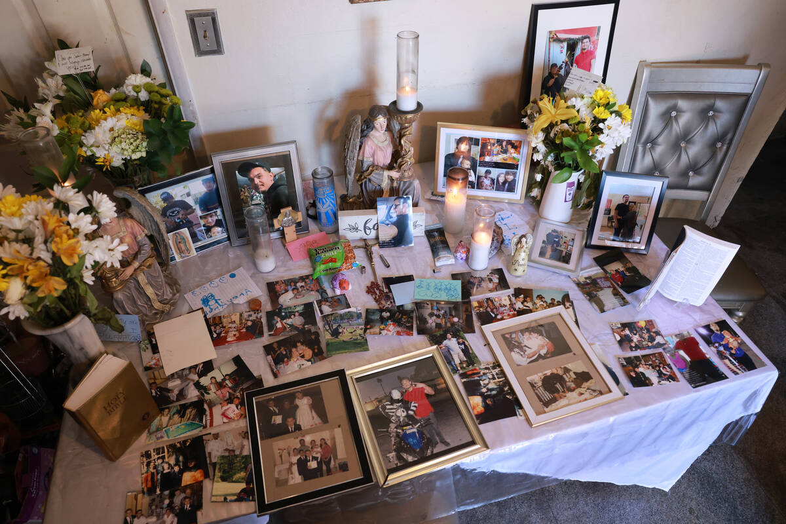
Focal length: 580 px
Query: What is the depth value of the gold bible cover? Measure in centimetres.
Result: 112 centimeters.
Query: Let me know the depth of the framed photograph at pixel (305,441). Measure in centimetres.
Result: 118 centimeters.
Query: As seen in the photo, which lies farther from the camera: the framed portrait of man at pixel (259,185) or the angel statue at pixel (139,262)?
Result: The framed portrait of man.
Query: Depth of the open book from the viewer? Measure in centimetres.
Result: 134 centimeters.
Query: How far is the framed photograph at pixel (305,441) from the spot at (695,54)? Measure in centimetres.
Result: 176 centimeters.
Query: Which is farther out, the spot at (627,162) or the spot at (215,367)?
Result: The spot at (627,162).
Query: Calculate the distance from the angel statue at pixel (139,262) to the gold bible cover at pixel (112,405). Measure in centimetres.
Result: 36 centimeters.
